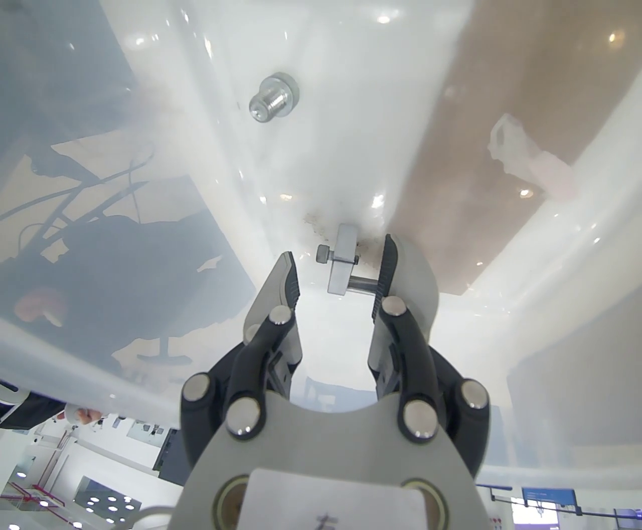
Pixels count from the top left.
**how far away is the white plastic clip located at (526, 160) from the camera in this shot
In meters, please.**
Looks like 0.091 meters.

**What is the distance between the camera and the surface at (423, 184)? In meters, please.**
Its depth is about 0.106 meters.

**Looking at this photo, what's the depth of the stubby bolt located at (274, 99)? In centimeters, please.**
Depth: 7.8 centimeters.

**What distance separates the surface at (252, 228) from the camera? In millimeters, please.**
The surface at (252, 228) sits about 140 millimeters away.

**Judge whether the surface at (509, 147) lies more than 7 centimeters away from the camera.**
Yes

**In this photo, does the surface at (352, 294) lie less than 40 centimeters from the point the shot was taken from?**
Yes

